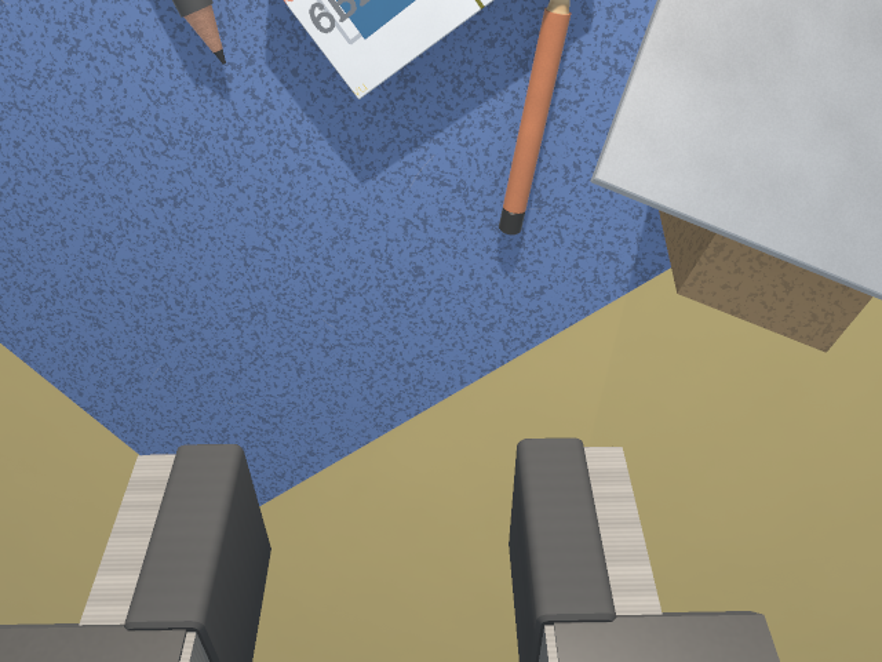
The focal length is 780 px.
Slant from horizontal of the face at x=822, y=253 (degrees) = 37
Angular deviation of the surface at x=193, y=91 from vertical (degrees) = 90
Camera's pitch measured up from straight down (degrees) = 35
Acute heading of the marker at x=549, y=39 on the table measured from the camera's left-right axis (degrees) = 82
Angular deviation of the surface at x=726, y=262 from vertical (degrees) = 90
